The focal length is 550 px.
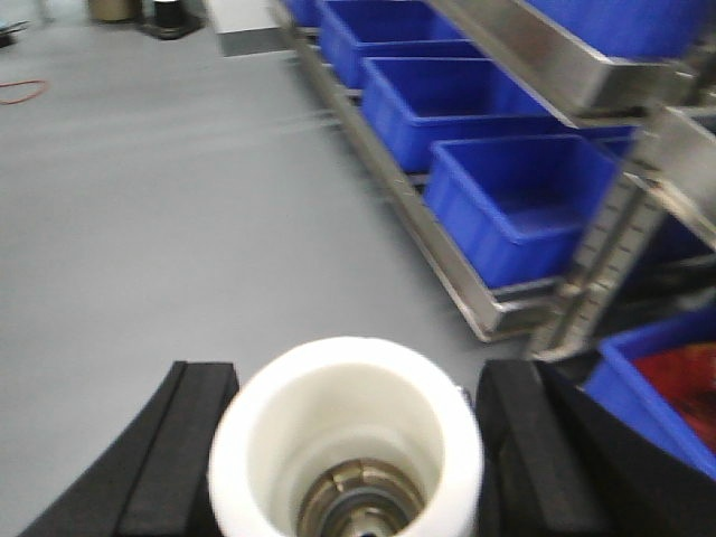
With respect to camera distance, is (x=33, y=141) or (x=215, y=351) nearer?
(x=215, y=351)

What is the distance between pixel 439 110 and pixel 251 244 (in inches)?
28.17

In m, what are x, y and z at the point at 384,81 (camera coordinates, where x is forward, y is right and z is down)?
(1.546, 0.076, -0.471)

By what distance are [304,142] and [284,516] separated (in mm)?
2072

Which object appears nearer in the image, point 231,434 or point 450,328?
point 231,434

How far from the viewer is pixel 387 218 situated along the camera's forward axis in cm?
183.8

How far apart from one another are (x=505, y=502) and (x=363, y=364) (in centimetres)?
3.6

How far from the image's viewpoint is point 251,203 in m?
1.866

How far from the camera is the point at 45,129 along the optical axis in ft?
6.911

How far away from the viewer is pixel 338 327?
1518 mm

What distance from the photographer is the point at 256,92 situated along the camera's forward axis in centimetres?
236.5

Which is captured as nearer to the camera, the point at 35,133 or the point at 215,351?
the point at 215,351

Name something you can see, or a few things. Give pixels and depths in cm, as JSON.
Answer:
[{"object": "white-capped fitting", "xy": [346, 410], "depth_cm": 11.8}]

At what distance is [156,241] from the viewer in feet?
5.650

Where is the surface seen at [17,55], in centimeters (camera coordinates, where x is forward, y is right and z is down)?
(249.6, -151.7, -87.2)

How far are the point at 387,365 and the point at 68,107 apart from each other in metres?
2.467

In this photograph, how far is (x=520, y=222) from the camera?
136.5 cm

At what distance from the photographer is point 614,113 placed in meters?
0.825
